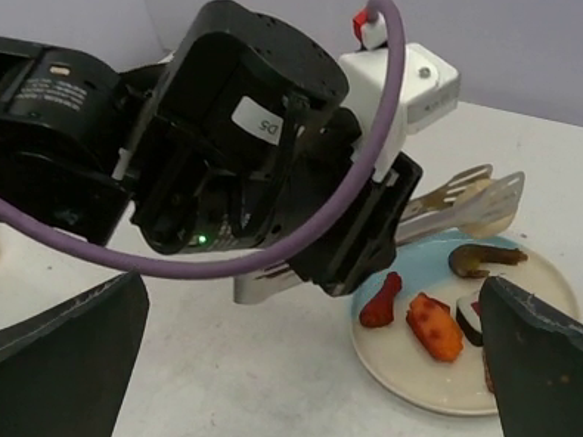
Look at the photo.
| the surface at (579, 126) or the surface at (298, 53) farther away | The surface at (579, 126) |
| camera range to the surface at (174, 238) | 0.279 m |
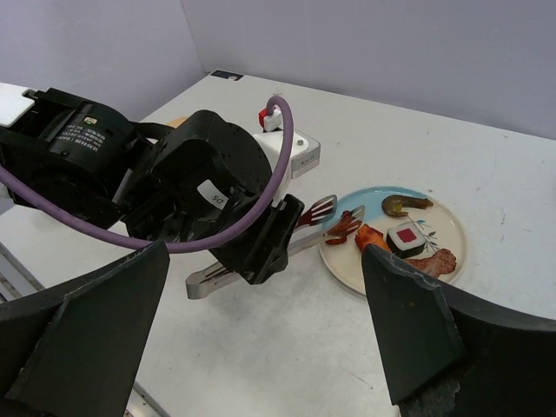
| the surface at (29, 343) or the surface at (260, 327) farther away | The surface at (260, 327) |
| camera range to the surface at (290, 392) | 0.387 m |
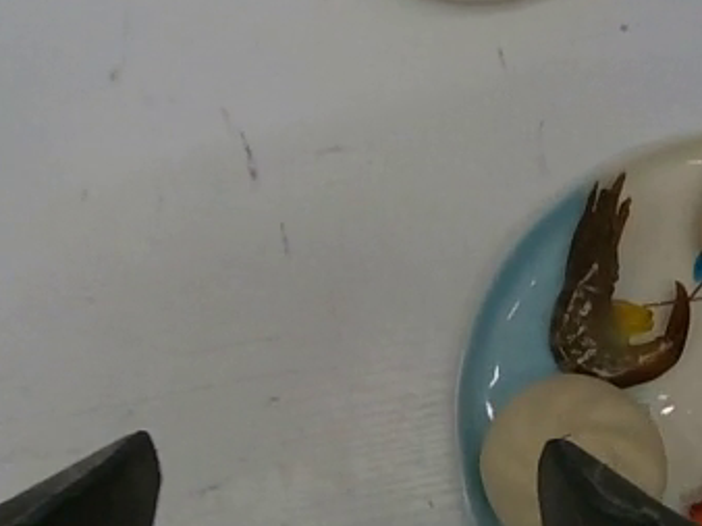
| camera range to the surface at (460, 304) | 0.301 m |
